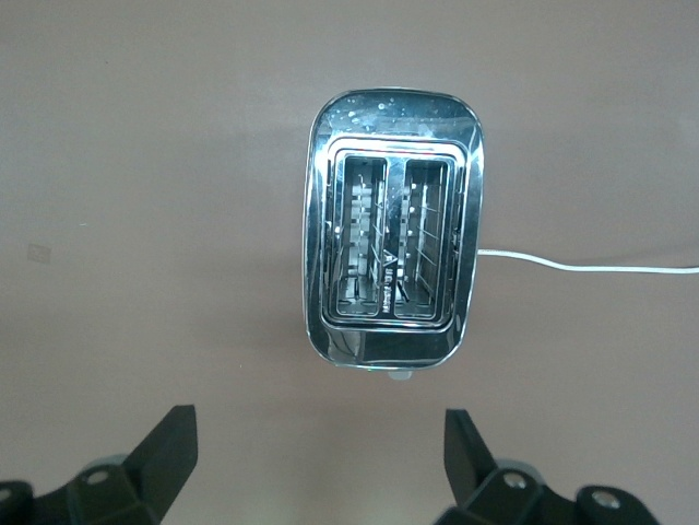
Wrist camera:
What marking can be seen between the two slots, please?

A triangle symbol with lettering

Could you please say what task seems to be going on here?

A gripper with open jaws seems to be approaching a toaster, perhaps to use or handle it.

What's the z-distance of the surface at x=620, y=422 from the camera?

0.595m.

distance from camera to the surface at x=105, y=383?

0.584m.

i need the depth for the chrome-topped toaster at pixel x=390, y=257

0.370m.

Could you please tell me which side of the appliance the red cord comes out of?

The right side, but the cord is white.

